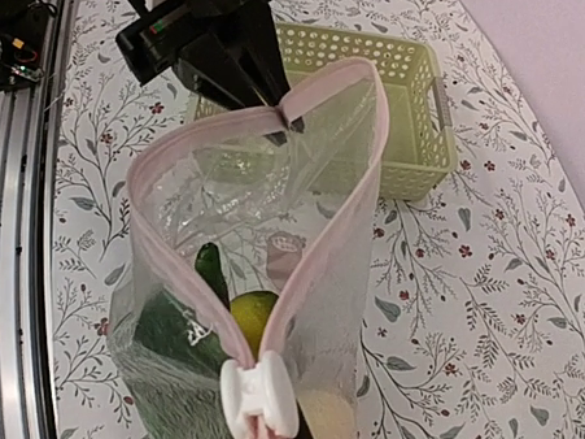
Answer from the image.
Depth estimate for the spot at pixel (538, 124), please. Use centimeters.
~62.3cm

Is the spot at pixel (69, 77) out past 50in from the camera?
Nope

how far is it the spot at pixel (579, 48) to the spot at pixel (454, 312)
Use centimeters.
~41.9cm

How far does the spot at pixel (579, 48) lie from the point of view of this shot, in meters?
~0.516m

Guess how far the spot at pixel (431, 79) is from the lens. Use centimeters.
~52.4cm

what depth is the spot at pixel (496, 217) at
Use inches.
~20.9in

